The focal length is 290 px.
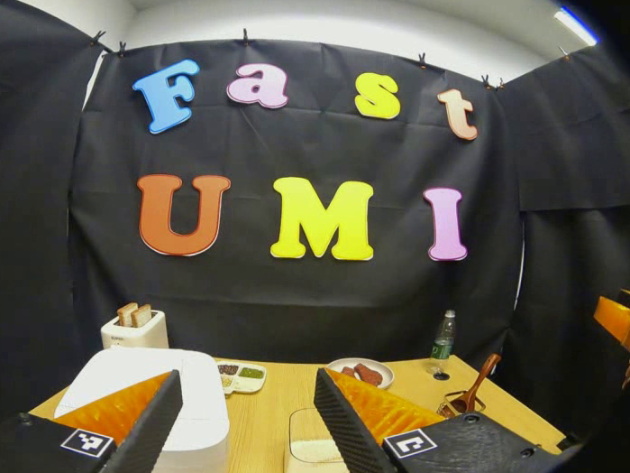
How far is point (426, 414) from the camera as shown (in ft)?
0.286

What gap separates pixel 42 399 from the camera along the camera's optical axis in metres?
0.457

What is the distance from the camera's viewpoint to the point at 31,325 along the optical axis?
502 mm

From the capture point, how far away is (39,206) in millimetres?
562

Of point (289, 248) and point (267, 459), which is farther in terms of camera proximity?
point (289, 248)

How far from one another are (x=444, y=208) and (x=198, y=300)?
0.892 m

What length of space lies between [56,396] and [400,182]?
118.2 centimetres

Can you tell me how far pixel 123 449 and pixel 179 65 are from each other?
3.936ft

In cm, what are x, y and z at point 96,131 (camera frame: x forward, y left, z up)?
(73.3, 73.7, 44.1)

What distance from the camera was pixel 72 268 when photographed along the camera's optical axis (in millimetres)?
700

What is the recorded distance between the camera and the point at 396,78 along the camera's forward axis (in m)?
0.978

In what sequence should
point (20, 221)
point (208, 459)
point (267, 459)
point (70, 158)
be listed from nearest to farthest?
1. point (208, 459)
2. point (267, 459)
3. point (20, 221)
4. point (70, 158)

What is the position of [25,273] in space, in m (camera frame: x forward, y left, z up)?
(0.509, 0.825, -0.116)

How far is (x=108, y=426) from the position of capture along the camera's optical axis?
0.060m

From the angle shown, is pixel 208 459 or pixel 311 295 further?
pixel 311 295

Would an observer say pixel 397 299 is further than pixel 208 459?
Yes

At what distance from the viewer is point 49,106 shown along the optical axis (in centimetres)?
52.6

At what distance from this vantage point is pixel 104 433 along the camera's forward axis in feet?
0.180

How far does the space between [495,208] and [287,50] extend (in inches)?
40.23

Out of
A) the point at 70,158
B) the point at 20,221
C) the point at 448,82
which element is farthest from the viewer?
the point at 448,82

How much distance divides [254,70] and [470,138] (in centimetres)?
86.2

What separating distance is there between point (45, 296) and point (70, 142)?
0.597 meters

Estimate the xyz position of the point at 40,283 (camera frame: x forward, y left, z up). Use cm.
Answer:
(56.1, 81.7, -15.7)
